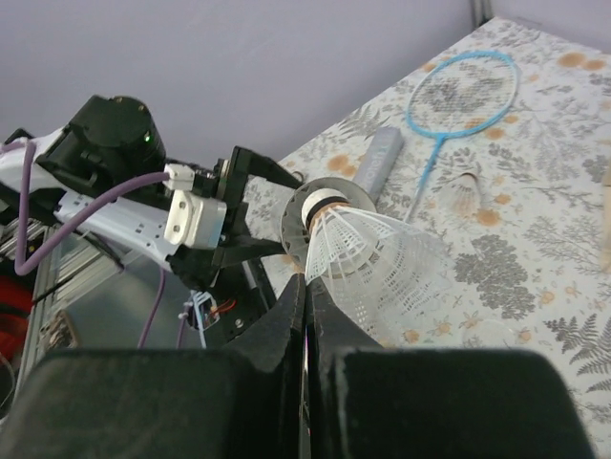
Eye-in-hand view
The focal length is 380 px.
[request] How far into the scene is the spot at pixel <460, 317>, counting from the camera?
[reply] 492 mm
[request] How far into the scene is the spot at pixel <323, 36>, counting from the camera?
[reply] 766 mm
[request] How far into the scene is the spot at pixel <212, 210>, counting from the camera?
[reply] 298 mm
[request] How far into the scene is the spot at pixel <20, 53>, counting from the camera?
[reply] 606 mm
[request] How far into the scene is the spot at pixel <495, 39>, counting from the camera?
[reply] 775 mm
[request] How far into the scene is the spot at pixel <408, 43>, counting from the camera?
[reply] 844 mm
